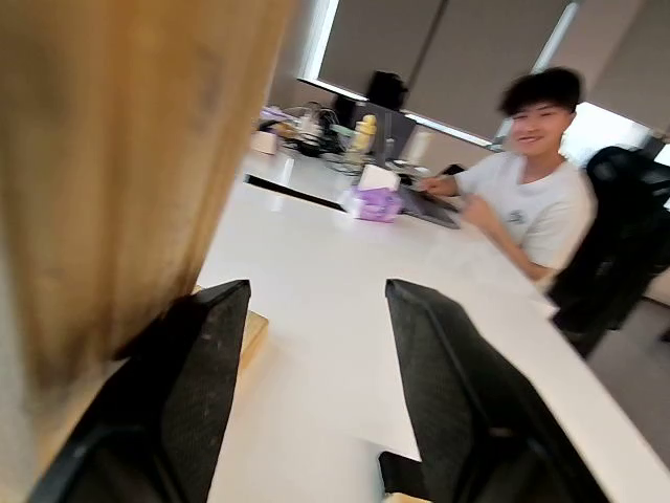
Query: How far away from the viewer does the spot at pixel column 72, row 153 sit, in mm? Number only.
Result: 49
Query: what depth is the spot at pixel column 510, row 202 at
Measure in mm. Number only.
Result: 1036
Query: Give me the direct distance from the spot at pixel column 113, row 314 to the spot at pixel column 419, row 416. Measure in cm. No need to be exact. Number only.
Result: 7
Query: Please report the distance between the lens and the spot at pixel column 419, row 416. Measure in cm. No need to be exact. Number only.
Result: 7
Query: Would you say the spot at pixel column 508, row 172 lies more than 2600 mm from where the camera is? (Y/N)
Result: N
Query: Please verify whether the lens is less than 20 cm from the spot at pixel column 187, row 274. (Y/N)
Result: Y
